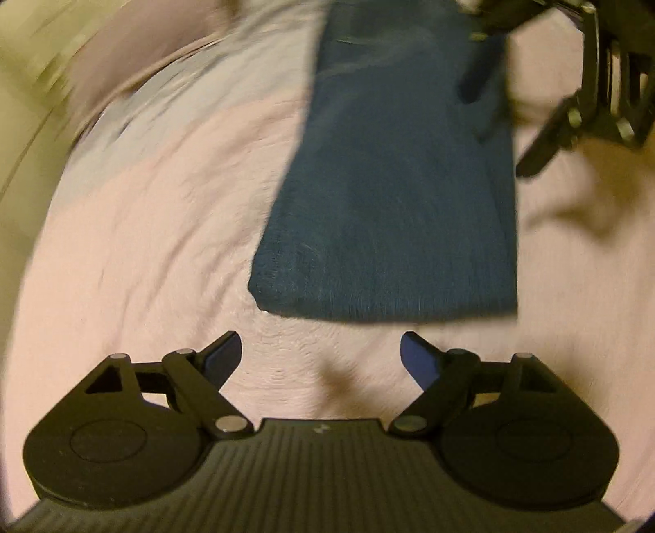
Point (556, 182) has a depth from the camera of 0.174 m.
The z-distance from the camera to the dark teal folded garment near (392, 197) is 0.221 m.
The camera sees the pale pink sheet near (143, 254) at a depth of 0.311 m.
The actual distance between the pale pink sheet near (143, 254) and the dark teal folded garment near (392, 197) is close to 0.280 m.
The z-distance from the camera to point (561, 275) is 0.155 m.
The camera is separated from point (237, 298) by 0.241 m.
